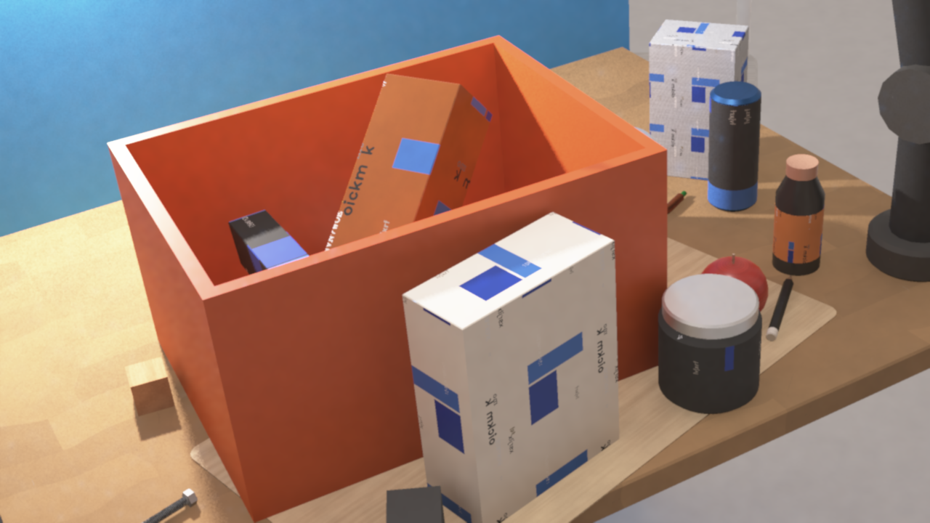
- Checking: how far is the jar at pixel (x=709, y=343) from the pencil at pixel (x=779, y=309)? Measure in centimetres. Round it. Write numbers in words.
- Eighteen centimetres
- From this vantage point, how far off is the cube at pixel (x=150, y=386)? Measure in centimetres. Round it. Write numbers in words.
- One hundred eighteen centimetres
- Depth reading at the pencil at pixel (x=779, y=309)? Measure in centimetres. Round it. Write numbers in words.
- One hundred twenty-three centimetres
